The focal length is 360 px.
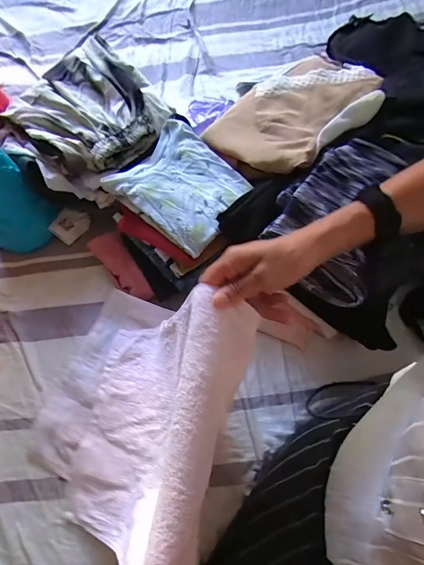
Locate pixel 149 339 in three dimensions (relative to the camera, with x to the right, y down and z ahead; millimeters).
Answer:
(-106, 97, 590)

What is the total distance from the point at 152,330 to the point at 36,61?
812 mm

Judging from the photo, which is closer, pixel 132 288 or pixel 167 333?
pixel 167 333

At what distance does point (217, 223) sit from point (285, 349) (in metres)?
0.23

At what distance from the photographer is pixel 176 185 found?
0.63 metres

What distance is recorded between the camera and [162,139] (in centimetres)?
67.2

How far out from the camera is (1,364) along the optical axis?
58.7 centimetres

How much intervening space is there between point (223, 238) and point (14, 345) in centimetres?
40.2

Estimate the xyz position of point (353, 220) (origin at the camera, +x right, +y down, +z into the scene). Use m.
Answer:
(0.140, -0.059, 0.385)

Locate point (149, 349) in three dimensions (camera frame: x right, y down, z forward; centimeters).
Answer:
(-10.5, 11.3, 58.4)

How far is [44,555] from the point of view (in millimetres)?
469

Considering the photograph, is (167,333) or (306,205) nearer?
(167,333)

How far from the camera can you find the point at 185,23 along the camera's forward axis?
1.04 m

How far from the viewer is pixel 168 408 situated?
0.49 meters

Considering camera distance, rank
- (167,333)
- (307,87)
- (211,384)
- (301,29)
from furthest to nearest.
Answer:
(301,29)
(307,87)
(167,333)
(211,384)

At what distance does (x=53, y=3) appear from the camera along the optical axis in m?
1.05

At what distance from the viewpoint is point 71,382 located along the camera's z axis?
22.52 inches

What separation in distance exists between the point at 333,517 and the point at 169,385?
0.25m

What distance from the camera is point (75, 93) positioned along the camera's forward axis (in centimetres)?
68.8

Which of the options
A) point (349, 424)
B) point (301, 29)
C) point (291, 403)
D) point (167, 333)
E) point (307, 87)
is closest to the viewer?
point (349, 424)

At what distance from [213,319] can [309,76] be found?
0.59 metres

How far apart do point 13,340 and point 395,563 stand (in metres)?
0.60

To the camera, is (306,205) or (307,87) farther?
(307,87)
